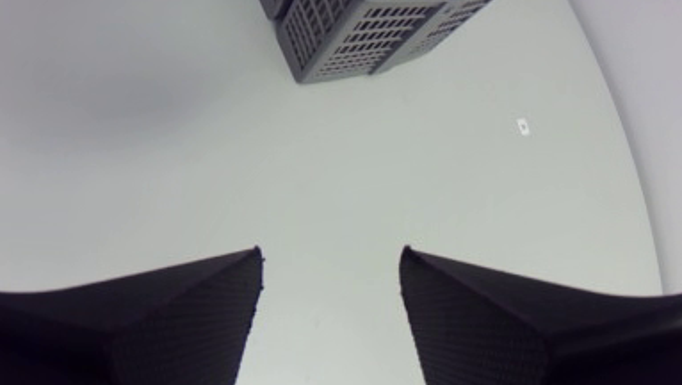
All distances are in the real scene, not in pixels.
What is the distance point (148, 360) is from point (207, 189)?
0.210 metres

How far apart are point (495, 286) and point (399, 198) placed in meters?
0.242

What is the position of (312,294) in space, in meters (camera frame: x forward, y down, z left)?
(0.273, 0.071, 0.019)

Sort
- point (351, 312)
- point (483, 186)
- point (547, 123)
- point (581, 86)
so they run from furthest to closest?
point (581, 86)
point (547, 123)
point (483, 186)
point (351, 312)

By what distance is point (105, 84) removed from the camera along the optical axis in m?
0.242

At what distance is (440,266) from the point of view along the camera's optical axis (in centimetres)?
9.4

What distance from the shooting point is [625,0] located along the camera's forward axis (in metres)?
0.456

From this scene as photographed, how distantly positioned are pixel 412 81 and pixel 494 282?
29.7cm

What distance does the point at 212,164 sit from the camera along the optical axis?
0.867 ft

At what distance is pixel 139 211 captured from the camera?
238mm

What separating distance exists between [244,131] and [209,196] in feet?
0.177

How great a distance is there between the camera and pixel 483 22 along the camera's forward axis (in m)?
0.416

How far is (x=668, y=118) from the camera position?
0.450 meters

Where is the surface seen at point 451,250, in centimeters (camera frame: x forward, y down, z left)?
(32.7, 4.9, -9.2)

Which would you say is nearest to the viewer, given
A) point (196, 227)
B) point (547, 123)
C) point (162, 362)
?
point (162, 362)

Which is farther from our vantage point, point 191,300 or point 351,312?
point 351,312

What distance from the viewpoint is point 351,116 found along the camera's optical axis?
315mm

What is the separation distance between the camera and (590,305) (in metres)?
0.059

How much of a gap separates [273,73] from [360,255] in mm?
151

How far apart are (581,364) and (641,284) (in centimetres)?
57.9

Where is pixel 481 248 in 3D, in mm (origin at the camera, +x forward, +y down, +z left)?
(341, 51, -124)

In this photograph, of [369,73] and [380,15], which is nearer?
[380,15]

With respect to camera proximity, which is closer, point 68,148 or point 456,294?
point 456,294
